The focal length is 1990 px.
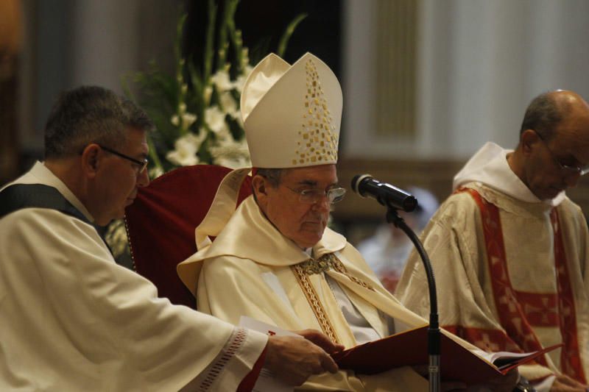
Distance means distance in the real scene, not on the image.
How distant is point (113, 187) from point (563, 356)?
2.97 meters

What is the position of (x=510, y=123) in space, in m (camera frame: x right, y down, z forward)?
(1.81, -0.61, 16.66)

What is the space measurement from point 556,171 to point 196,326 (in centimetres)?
262

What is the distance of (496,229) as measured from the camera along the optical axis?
8609 mm

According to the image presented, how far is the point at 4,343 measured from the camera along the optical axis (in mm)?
5953

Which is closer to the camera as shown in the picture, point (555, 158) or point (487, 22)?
point (555, 158)

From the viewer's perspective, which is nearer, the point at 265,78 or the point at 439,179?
the point at 265,78

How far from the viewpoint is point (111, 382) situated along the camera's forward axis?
6.04 meters

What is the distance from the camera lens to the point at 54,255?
6.05 m

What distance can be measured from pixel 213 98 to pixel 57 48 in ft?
31.4

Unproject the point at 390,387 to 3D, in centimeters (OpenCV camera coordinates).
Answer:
(33, 65, 676)

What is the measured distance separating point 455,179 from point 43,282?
10.8 feet

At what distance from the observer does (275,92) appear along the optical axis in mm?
7254

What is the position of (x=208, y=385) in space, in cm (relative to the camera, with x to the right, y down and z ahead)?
(-27, 60, 625)

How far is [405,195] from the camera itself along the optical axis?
6.04 metres

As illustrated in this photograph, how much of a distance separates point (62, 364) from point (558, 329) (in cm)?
313

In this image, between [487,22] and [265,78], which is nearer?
[265,78]

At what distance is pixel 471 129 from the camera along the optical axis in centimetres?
1705

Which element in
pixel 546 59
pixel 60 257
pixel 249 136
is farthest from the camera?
pixel 546 59

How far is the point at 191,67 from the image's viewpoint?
399 inches

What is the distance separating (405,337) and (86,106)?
1.30 m

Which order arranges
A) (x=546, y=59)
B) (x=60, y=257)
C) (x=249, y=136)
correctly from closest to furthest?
1. (x=60, y=257)
2. (x=249, y=136)
3. (x=546, y=59)

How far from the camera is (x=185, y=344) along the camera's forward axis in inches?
243
